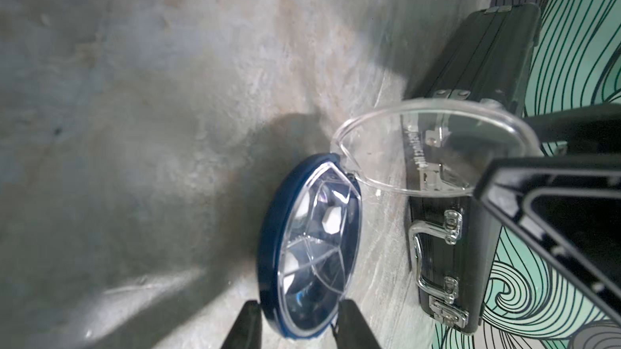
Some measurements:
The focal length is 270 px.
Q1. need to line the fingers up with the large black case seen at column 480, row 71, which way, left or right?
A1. Right.

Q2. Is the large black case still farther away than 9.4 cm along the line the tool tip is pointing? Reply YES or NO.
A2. YES.

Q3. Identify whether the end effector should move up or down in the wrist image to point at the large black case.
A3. Up.

